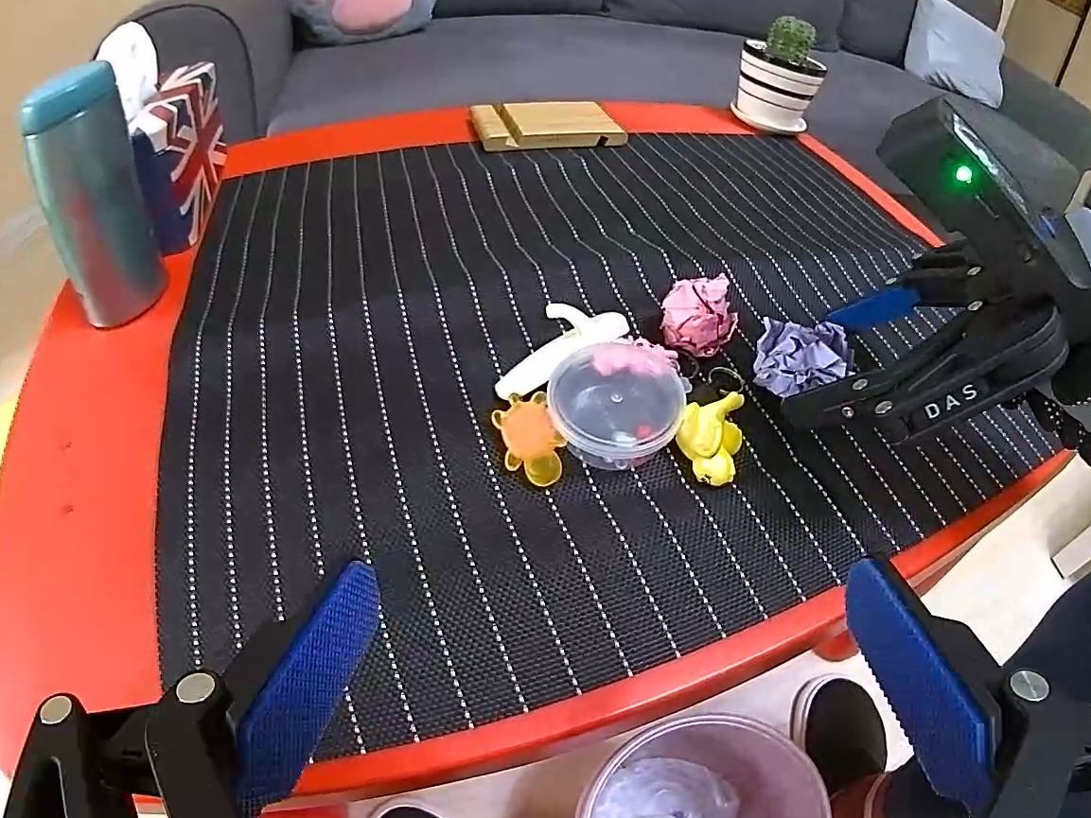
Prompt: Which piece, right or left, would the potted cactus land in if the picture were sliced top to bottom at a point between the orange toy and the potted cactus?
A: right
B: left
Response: A

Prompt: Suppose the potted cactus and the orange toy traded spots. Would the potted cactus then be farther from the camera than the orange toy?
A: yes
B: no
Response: B

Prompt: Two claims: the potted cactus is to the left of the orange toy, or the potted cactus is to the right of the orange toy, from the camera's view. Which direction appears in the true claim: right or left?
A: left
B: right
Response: B

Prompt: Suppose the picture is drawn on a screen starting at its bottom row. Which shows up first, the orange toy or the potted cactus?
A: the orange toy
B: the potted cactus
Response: A

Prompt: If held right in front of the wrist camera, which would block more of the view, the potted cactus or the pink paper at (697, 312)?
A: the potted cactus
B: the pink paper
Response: A

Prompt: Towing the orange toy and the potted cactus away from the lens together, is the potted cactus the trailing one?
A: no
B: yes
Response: A

